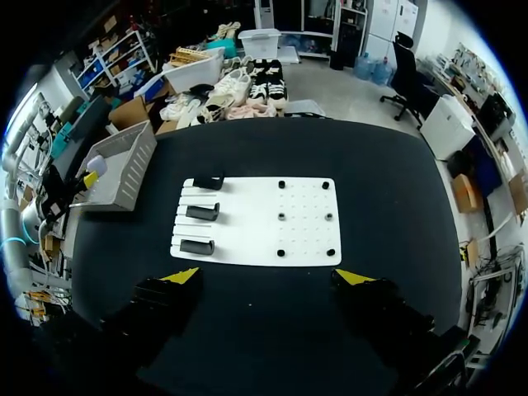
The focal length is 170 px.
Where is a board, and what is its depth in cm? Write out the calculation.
Pixel: (247, 235)
Edge pixels: (256, 176), (256, 266)
Apparent size = 266 - 176 = 90 px
Physical size: about 16.0 cm
Distance from the camera = focal length * physical size / apparent size = 170 * 16.0 / 90 = 30.2 cm
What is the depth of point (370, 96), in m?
1.647
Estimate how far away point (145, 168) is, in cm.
36.8
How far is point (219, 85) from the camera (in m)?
0.742
